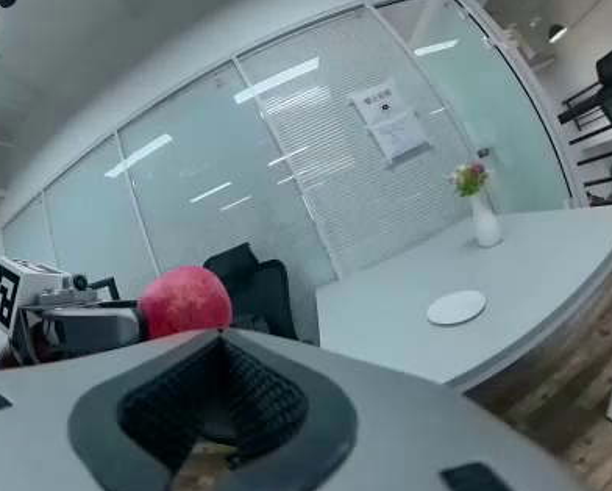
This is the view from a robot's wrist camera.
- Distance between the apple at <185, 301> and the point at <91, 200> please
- 2.05 meters
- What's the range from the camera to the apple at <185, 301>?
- 0.15 meters
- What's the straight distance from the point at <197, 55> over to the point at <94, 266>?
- 1.92 meters
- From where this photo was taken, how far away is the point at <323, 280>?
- 1.45 meters
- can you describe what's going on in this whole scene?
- it's an office-like room with a glass partition, a dark chair and a pale table with a white plate and a vase of flowers on it. on the left, a round reddish fruit-like object sits next to some gripper hardware. part of a wood-look floor shows at the lower right.
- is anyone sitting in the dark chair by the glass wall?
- no, the chair is empty.
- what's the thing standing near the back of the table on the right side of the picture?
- it's a white vase with flowers in it.
